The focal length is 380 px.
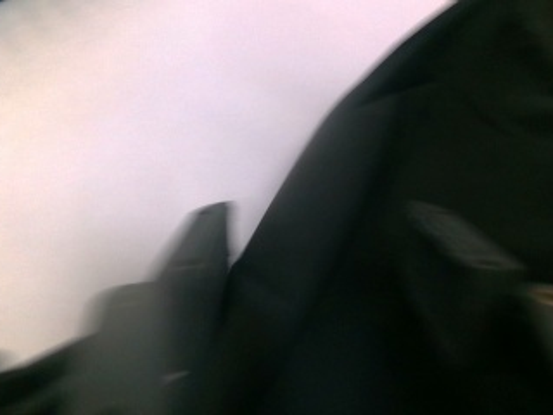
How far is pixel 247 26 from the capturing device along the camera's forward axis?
0.553ft

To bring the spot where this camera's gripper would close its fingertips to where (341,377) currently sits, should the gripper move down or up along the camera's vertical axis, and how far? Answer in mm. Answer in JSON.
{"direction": "down", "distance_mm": 32}

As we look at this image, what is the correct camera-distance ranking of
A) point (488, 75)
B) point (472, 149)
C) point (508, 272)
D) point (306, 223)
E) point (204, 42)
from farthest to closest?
point (204, 42), point (488, 75), point (472, 149), point (306, 223), point (508, 272)

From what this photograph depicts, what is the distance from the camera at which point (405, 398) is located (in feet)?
0.264

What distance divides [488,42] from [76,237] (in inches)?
6.87

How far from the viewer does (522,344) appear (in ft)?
0.197

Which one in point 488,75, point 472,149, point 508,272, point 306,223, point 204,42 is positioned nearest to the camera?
point 508,272

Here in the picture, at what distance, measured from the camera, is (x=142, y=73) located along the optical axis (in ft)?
0.510

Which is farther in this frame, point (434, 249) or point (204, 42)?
point (204, 42)

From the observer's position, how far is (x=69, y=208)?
0.407 ft

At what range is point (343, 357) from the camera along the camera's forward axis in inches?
3.37

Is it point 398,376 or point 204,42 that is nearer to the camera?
point 398,376

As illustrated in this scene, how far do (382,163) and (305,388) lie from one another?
0.221ft

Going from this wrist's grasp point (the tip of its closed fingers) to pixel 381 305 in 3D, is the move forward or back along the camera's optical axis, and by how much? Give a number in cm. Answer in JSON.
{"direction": "back", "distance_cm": 2.2}

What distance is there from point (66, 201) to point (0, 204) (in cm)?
2.2

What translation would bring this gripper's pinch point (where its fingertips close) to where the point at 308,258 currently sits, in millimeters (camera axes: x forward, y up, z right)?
(-17, -7, -3)

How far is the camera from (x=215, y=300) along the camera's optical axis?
81mm

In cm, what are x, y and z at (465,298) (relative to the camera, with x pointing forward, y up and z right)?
(7.1, -1.7, 3.6)

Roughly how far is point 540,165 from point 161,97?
0.135m

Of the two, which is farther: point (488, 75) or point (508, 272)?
point (488, 75)

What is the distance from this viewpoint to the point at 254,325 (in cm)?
8.8

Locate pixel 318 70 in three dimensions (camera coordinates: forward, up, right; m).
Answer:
(0.153, 0.056, 0.017)

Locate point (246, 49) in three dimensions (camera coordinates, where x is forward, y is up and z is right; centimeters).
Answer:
(16.1, 6.8, -1.3)

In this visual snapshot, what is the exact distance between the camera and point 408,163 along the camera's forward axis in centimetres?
11.6

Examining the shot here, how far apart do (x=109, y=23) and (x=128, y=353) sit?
170 mm

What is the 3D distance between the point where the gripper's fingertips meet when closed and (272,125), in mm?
47

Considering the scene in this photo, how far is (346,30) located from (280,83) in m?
0.044
